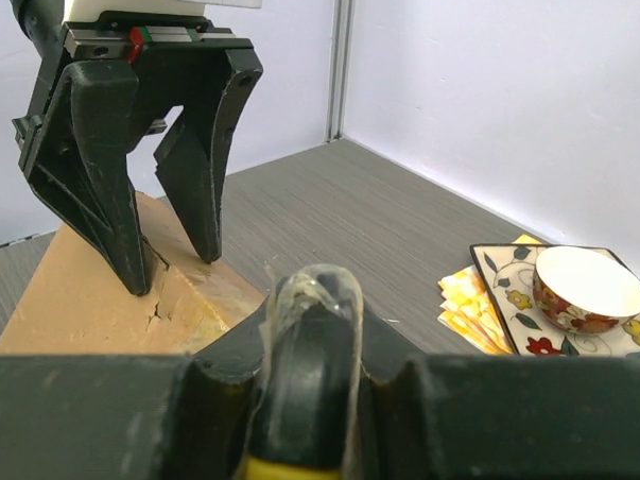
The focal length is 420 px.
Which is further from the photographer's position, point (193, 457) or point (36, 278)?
point (36, 278)

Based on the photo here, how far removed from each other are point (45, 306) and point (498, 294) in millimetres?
476

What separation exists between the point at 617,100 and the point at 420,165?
1.149ft

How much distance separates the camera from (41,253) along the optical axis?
22.58 inches

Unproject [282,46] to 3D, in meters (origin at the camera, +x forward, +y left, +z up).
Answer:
(0.790, 0.070, 0.369)

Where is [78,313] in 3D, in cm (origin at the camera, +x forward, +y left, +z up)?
(24.9, 14.6, -4.4)

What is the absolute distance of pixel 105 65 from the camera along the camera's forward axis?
155 mm

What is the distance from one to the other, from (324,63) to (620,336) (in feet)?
2.33

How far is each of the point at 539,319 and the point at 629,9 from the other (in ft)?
1.31

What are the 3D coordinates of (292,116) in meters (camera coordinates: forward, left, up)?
(0.889, 0.058, 0.264)

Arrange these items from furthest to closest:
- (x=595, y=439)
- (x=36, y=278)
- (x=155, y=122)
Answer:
(x=36, y=278) → (x=155, y=122) → (x=595, y=439)

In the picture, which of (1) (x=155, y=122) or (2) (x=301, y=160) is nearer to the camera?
(1) (x=155, y=122)

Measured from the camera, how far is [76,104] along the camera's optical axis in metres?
0.15

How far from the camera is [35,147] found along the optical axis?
189 millimetres

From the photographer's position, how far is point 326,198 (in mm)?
728

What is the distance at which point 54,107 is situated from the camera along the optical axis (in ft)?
0.55

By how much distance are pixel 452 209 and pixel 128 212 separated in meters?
0.61

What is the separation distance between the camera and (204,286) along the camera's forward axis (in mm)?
217

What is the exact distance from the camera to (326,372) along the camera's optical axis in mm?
63

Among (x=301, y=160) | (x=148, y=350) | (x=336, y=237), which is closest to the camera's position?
(x=148, y=350)

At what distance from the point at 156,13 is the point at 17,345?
0.24 meters

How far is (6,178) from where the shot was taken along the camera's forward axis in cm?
60.3

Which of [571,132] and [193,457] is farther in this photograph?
[571,132]
